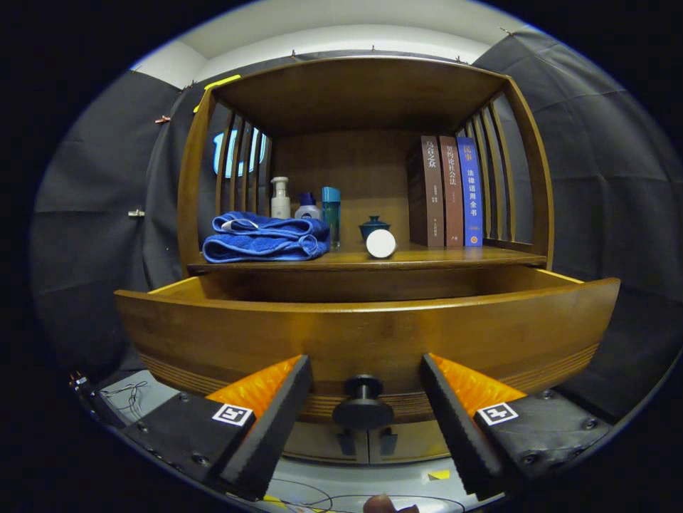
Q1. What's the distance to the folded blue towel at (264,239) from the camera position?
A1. 30.7 centimeters

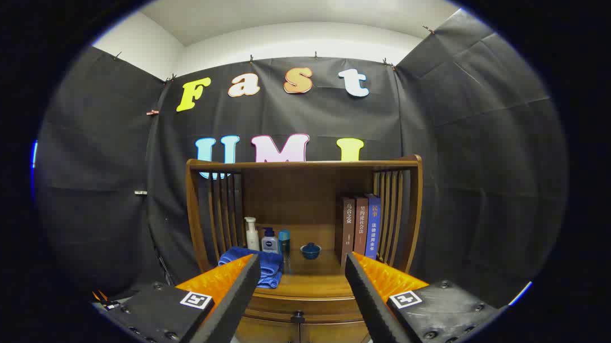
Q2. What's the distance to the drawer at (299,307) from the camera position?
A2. 34.8 centimeters

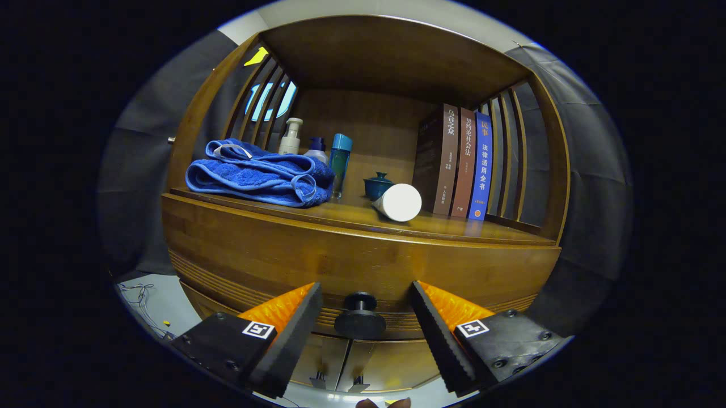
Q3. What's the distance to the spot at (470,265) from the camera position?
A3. 13.7 centimeters

